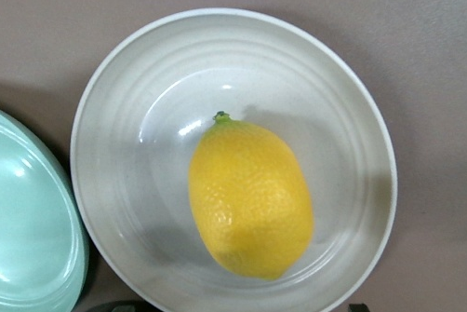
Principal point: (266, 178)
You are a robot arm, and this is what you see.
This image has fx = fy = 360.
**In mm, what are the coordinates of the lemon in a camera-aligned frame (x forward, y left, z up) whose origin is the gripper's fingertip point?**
(4, -4, 49)

